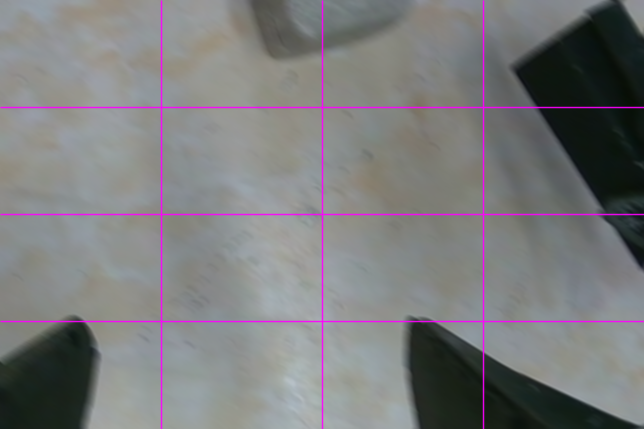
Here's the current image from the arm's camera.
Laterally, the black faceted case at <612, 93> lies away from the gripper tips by 153 millimetres to the right.
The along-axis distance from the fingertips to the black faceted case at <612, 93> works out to 138 millimetres.
